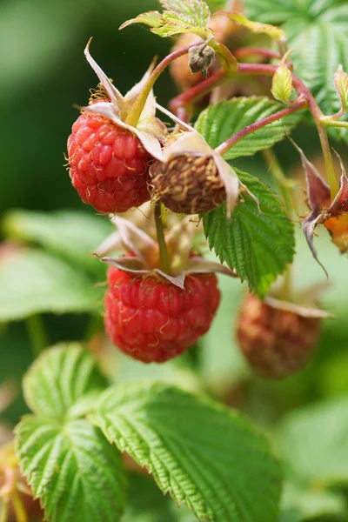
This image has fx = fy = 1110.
- Need depth of the ripe red raspberry at pixel (158, 313) from the camera.
1) 185mm
2) 295mm
- 1) 185mm
- Say which is more distant from the camera: the unripe brown berry at pixel (275, 337) or the spot at (197, 196).
1) the unripe brown berry at pixel (275, 337)
2) the spot at (197, 196)
- 1) the unripe brown berry at pixel (275, 337)
- the spot at (76, 420) further than 390mm from cam
1) Yes
2) No
- 2) No
